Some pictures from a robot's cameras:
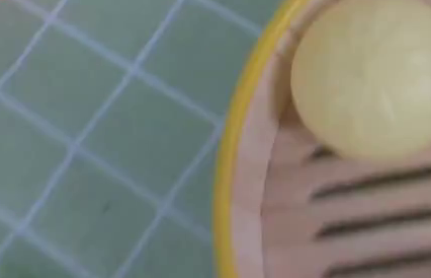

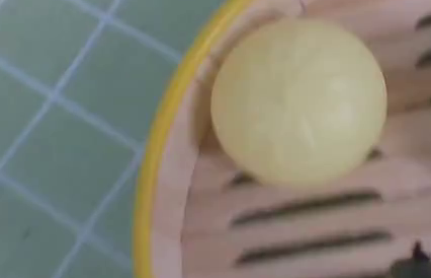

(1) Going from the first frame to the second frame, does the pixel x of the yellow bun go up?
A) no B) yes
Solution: A) no
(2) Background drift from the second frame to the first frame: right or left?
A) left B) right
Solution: B) right
